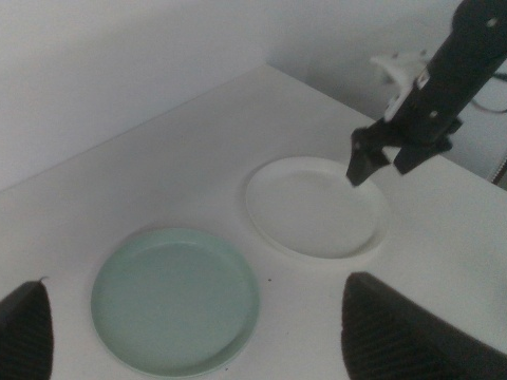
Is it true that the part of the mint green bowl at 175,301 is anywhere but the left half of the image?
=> no
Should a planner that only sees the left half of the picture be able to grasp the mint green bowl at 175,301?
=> yes
